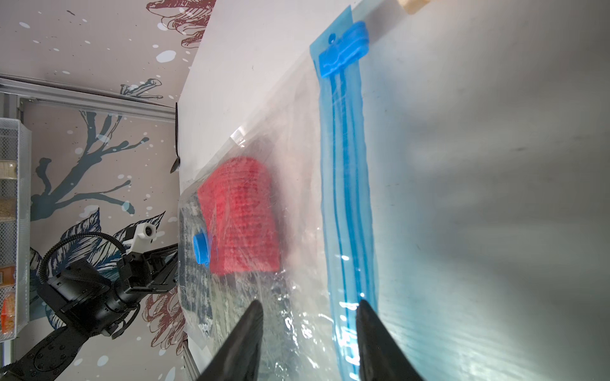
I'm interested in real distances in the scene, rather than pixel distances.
**Question:** Kindly provide the distance between the spot at pixel (367,345) and the spot at pixel (269,173).
**Answer:** 0.169 meters.

**Question:** Which one's further back, the spot at pixel (269,173) or the spot at pixel (367,345)?
**Answer:** The spot at pixel (269,173).

**Question:** How long would a straight line from the spot at pixel (88,110) to the spot at pixel (375,141) be?
**Answer:** 0.858 meters.

**Question:** What's the range from the camera to the spot at pixel (190,27)?
**Answer:** 0.463 meters.

**Question:** How far off is the spot at pixel (494,303) from whoever took this picture?
**Answer:** 0.090 meters.

